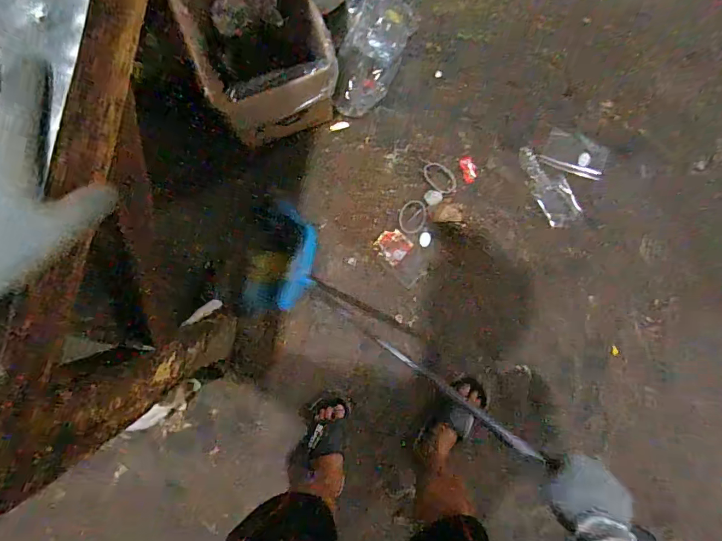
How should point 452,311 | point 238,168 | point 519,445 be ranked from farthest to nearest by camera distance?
point 452,311
point 238,168
point 519,445

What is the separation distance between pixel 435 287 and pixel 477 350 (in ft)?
0.655

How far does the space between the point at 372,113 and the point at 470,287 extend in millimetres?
542

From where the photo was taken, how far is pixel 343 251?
3.956 ft

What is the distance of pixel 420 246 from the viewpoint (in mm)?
1179

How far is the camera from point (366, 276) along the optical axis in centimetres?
118.8

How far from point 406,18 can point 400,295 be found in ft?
2.457

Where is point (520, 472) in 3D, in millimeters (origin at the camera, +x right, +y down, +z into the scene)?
(233, 295, 614)

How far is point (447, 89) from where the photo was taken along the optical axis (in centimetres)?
122.5

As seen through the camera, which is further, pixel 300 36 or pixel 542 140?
pixel 542 140

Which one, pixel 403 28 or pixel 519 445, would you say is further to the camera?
pixel 403 28

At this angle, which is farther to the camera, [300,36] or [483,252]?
[483,252]

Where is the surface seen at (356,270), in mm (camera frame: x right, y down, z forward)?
(-12, 0, 1191)

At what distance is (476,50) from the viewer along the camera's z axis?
116.1 centimetres

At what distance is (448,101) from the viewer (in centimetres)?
123.8

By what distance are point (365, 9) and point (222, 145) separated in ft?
1.823

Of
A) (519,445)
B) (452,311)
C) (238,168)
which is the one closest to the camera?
(519,445)

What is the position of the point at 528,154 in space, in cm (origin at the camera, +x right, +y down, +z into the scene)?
(48.4, -33.5, 122.2)

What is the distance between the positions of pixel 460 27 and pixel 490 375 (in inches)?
36.63

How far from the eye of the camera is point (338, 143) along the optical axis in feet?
3.814

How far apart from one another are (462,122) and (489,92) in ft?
0.350

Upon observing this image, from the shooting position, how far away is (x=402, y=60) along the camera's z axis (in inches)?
47.75

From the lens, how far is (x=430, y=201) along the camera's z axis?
1.188 m
